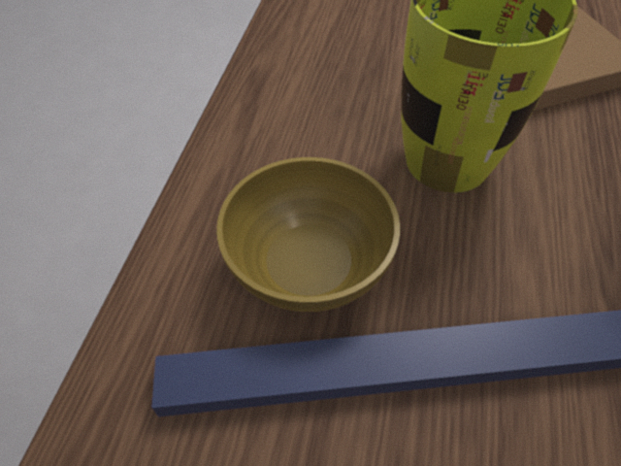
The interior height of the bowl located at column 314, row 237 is 3.9cm.
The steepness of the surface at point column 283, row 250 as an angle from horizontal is 0°.
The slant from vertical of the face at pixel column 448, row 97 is 3°.
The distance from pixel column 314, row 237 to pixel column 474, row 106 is 13.0cm.
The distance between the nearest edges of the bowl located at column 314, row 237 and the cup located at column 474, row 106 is 4.6cm.
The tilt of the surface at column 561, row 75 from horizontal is 0°.
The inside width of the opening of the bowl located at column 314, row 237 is 10.2cm.
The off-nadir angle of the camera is 37°.
